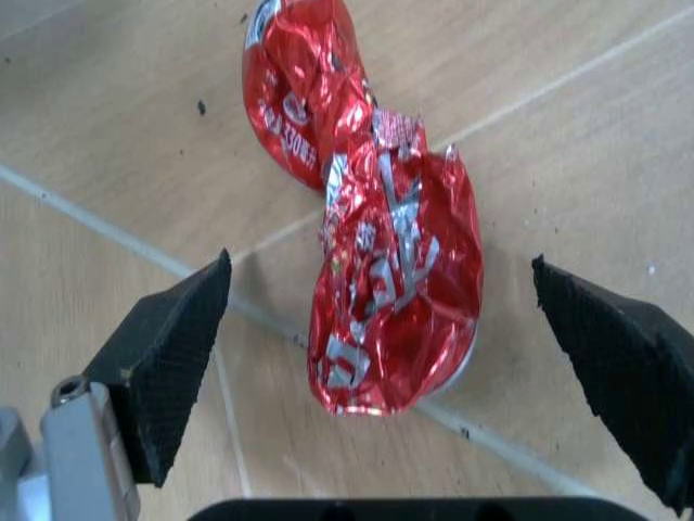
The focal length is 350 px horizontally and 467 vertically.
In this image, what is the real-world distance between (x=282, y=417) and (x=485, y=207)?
0.318ft

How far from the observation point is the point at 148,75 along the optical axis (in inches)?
6.58

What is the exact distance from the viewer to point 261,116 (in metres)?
0.125

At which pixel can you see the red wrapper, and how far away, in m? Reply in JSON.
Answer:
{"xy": [374, 272], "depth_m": 0.113}

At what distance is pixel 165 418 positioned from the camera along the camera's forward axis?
0.261 feet

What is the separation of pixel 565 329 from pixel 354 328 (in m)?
0.063

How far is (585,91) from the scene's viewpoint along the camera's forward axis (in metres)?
0.144

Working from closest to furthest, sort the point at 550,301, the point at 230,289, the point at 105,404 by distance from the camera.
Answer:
the point at 105,404
the point at 550,301
the point at 230,289

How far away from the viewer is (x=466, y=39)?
155 millimetres

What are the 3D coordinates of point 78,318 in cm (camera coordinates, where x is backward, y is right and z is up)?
(-14.1, -10.9, -1.7)

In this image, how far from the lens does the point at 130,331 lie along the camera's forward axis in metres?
0.082

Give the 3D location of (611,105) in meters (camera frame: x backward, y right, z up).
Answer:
(-0.141, 0.109, 0.048)

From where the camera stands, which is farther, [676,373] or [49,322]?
[49,322]

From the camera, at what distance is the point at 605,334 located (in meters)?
0.086

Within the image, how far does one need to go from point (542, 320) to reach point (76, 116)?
0.216 metres

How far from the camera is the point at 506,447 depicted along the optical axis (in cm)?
11.5

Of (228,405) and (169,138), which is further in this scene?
(169,138)

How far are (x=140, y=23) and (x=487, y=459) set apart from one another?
0.216 m
